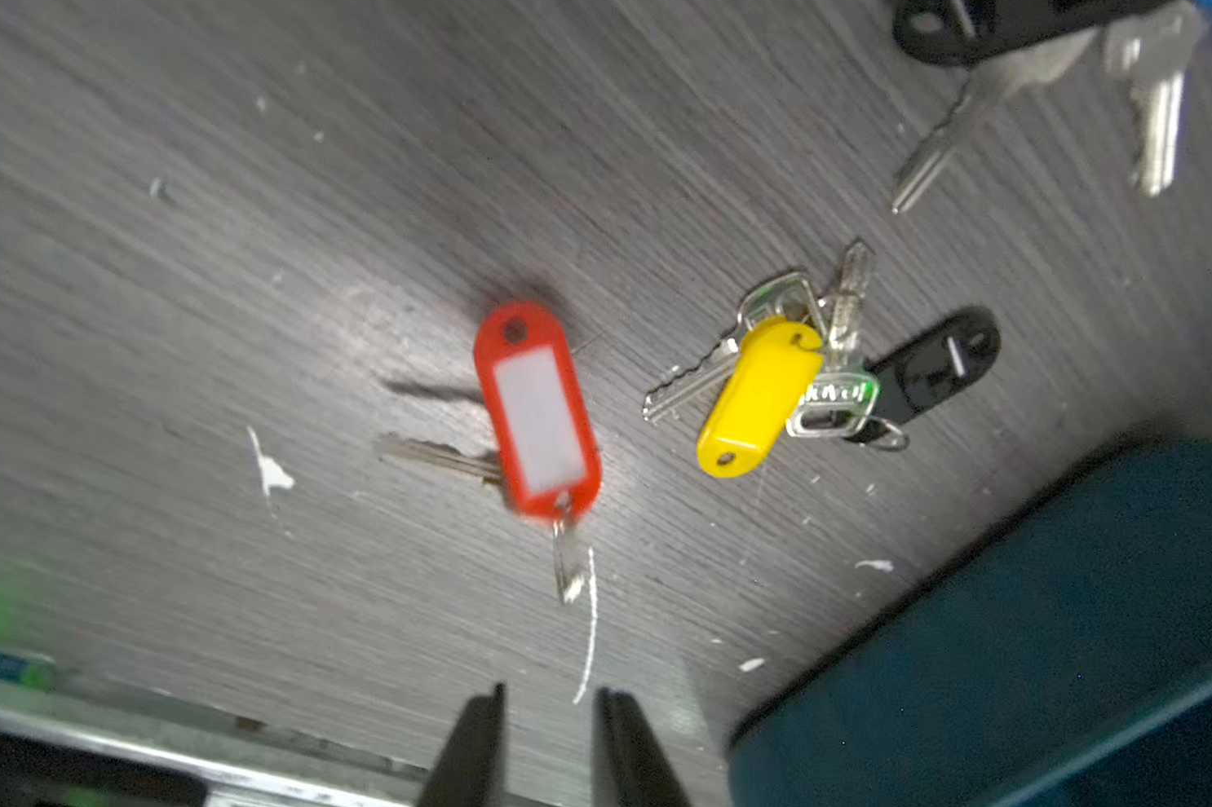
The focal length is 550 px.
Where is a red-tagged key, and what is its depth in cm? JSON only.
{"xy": [550, 463], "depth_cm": 12.3}
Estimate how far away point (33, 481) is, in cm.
14.0
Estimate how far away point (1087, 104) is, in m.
0.13
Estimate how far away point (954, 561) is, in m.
0.20
